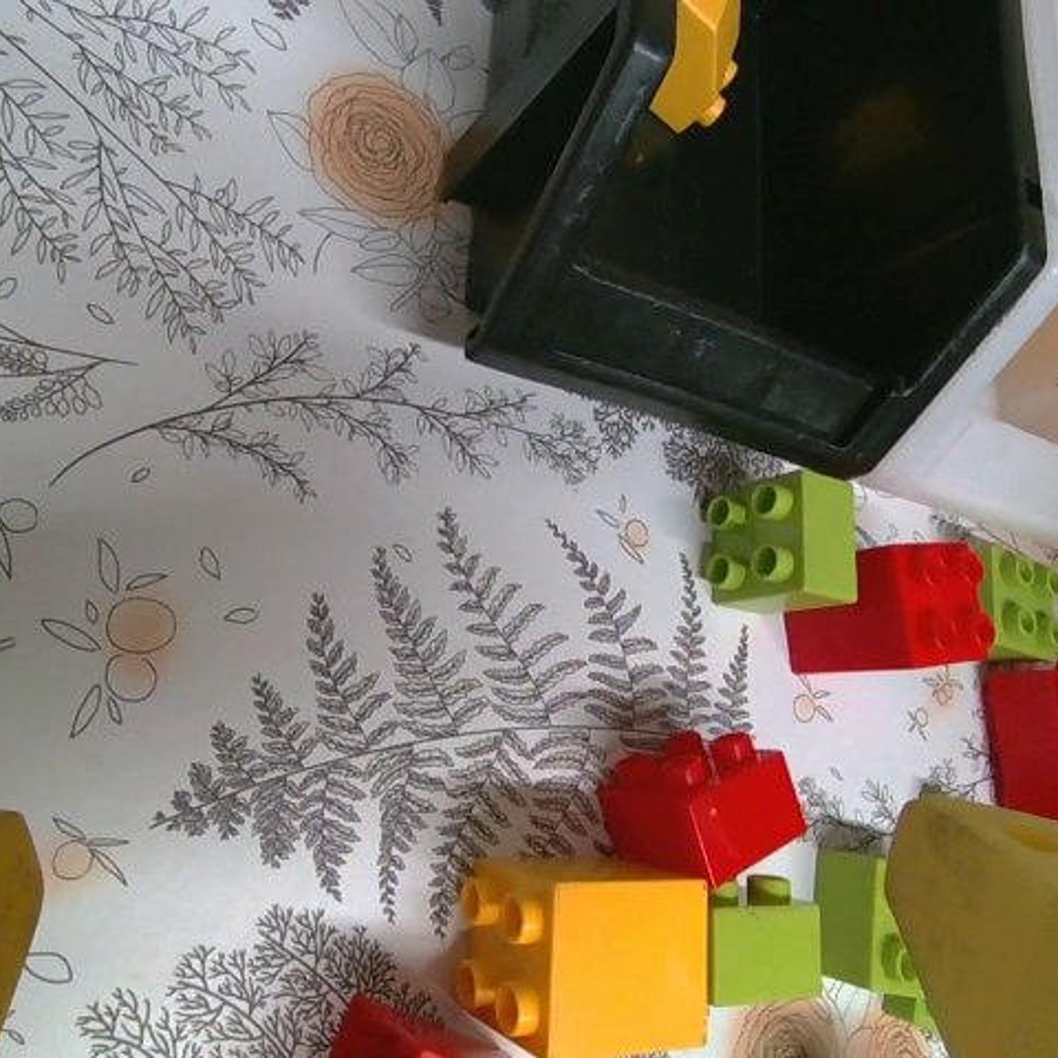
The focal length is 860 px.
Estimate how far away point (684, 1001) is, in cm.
16.8
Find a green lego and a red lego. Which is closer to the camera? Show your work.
Green lego: pixel (1023, 589), depth: about 26.9 cm
Red lego: pixel (699, 810), depth: about 18.1 cm
Depths: 18.1 < 26.9
Closer to the camera: red lego
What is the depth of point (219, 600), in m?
0.173
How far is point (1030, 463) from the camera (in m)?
0.243
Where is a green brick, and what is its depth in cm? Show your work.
Position in the image: (779, 556)
Edges: (709, 543), (853, 539)
Apparent size = sqrt((853 - 709)^2 + (543 - 539)^2) = 144 px
True size: about 3.6 cm
Distance = focal length * true size / apparent size = 860 * 3.6 / 144 = 21.5 cm
